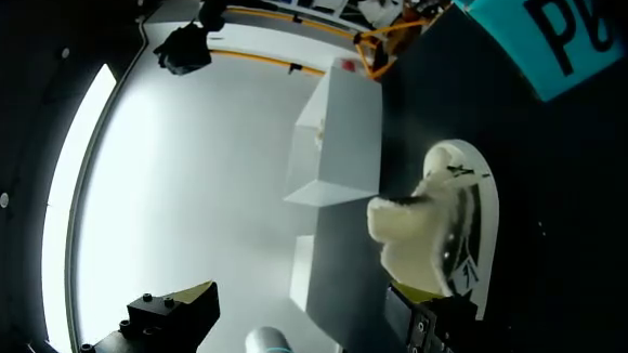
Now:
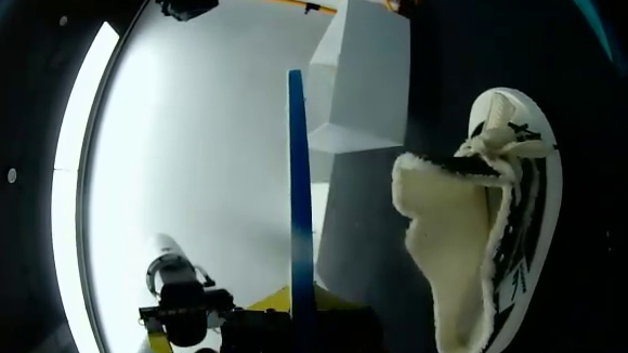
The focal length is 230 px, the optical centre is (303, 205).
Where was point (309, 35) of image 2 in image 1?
[294, 94]
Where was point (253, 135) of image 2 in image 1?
[241, 191]
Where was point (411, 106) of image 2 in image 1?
[383, 162]
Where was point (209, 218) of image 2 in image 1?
[197, 268]
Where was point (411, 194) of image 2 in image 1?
[383, 225]
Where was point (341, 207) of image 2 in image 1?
[326, 253]
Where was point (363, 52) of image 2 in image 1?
[344, 119]
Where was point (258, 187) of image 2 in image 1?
[245, 241]
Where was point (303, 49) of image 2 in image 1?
[288, 108]
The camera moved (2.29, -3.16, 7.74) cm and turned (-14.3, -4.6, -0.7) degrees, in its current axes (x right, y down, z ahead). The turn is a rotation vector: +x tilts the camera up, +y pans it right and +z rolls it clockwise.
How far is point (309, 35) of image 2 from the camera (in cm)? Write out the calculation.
Match in image 1: (294, 94)
Lens distortion: too large to triangulate
Depth ≈ 147.6 cm
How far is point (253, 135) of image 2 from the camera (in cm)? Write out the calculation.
Match in image 1: (241, 191)
Lens distortion: small
With the camera's turn undone = (241, 191) rotated by (14.3, 4.6, 0.7) degrees = (259, 131)
Shift in x = 259 − 253 = 6 px, too small to triangulate
Depth ≈ 151.9 cm
